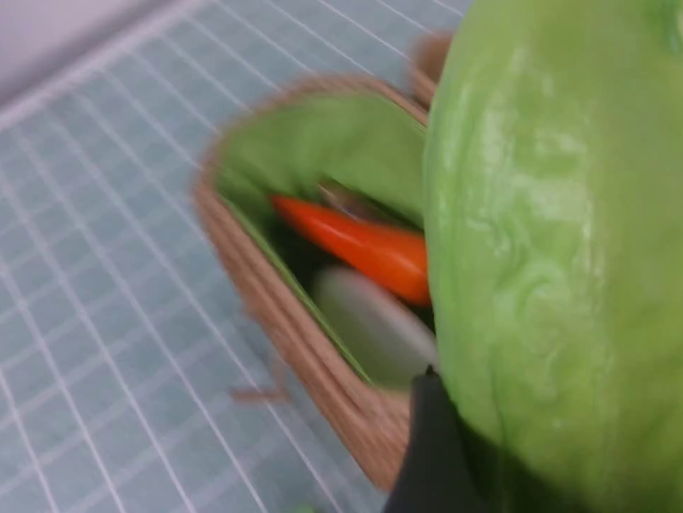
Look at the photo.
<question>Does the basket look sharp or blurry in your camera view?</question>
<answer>blurry</answer>
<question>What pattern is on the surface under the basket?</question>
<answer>white grid lines</answer>
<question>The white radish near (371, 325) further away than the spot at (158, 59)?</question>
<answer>No</answer>
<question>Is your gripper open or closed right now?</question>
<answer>It is closed around a shiny green object.</answer>
